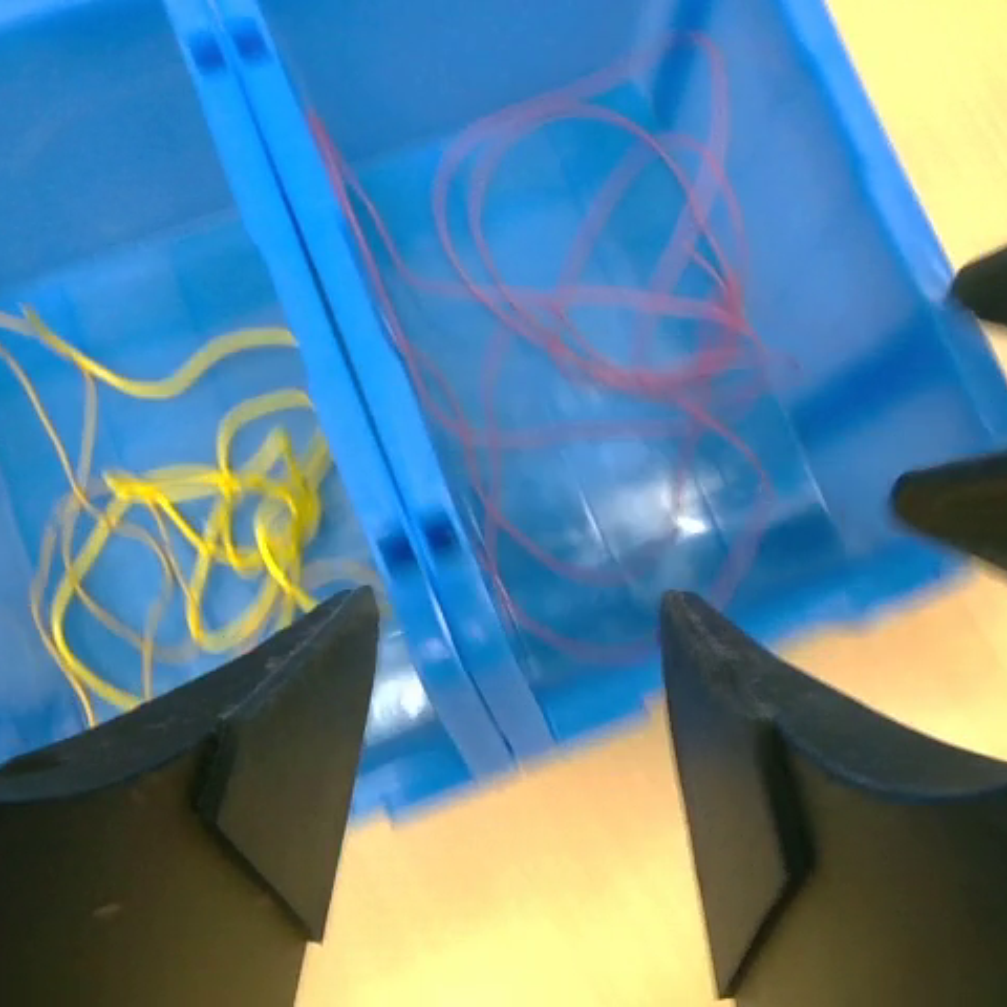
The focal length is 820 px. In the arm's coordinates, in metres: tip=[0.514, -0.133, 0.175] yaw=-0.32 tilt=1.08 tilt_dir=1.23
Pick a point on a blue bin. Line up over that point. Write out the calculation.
Blue bin: at (886, 387)
Going straight down, the gripper lands at: (522, 636)
Error right in the picture ≈ 0.105 m
Error up in the picture ≈ 0.067 m
Picture right, in the arm's axes = (cos(yaw), sin(yaw)) = (cos(-0.32), sin(-0.32)) = (0.949, -0.315)
Picture up, in the arm's axes = (-sin(yaw), cos(yaw)) = (0.315, 0.949)
Move = error right × picture right + error up × picture up = 0.105 × (0.949, -0.315) + 0.067 × (0.315, 0.949) = (0.121, 0.031) m
New position = tip + move = (0.514, -0.133) + (0.121, 0.031) = (0.635, -0.102) m
Length of the move = √(0.121² + 0.031²) = 0.125 m
Lined up already (within 0.02 m)? 0.125 ≥ 0.02, so no
